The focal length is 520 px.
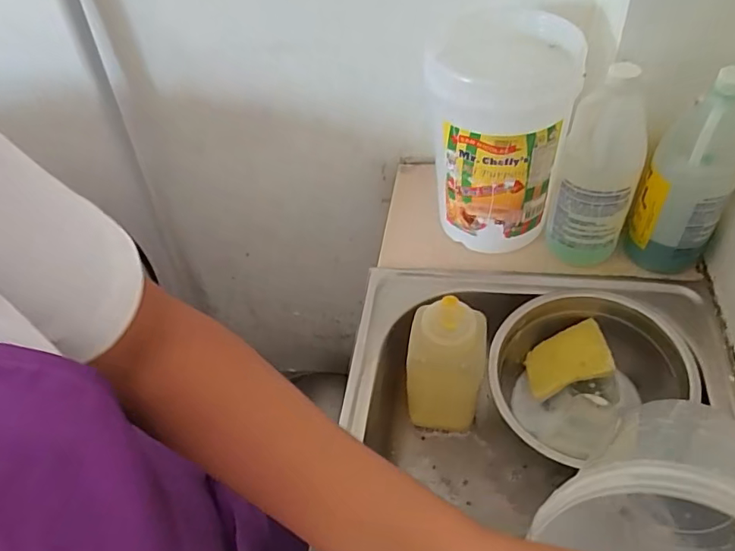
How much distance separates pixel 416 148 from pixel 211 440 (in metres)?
0.57

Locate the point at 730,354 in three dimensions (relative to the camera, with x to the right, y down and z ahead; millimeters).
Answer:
(376, 81, 502)

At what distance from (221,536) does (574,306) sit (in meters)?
0.44

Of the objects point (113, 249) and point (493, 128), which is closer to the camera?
point (113, 249)

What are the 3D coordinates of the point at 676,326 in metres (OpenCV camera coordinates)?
(0.340, 0.056, 0.540)

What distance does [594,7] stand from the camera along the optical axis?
594 mm

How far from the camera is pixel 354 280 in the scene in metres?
1.02

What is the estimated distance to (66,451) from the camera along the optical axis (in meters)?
0.23

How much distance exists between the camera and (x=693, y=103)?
19.27 inches

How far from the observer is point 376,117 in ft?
2.47

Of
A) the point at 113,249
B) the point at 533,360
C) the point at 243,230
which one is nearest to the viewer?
the point at 113,249

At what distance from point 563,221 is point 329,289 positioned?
568mm

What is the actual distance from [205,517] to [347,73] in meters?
0.56

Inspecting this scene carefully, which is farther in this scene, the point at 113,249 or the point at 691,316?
the point at 691,316

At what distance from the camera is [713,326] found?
0.53m

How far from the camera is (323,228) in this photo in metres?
0.94

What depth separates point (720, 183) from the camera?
0.49 metres

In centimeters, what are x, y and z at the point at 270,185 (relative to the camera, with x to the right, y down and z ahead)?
(-15.4, -14.3, 89.5)

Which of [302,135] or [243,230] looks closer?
[302,135]

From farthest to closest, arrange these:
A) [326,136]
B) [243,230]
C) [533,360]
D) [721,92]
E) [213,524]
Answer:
1. [243,230]
2. [326,136]
3. [533,360]
4. [721,92]
5. [213,524]

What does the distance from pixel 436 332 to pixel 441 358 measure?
0.03 m

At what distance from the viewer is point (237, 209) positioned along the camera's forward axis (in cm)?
93.8

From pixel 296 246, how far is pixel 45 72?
42.8 centimetres
